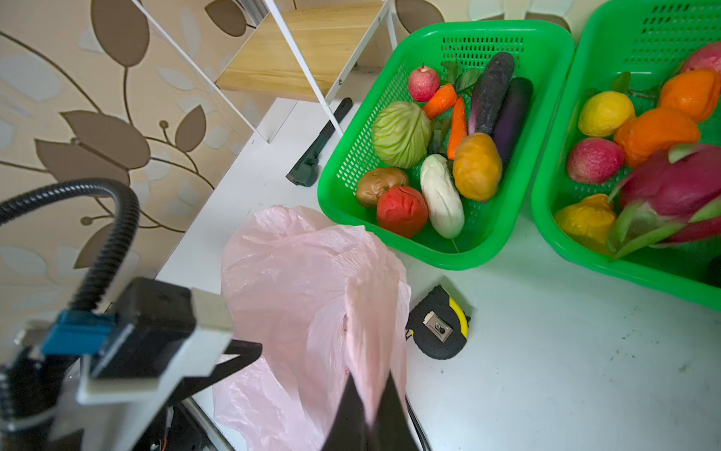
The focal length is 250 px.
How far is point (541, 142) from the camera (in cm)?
28.6
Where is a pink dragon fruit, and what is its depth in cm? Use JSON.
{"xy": [644, 224], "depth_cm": 23.7}
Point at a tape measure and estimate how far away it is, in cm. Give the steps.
Position in the image: (436, 326)
Edges: (418, 345), (460, 307)
Span in pixels = √((460 - 418)² + (345 - 307)²) = 57 px
Real span ≈ 6.7 cm
Distance = focal length × real span / span in pixels = 250 × 6.7 / 57 = 29.4 cm
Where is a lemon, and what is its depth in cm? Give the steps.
Position in the image: (607, 110)
Edges: (591, 97), (616, 129)
Span in pixels = √((616 - 591)² + (129 - 97)²) = 41 px
Real span ≈ 5.0 cm
Distance = focal length × real span / span in pixels = 250 × 5.0 / 41 = 30.5 cm
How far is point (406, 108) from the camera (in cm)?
38.1
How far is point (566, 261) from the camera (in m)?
0.32
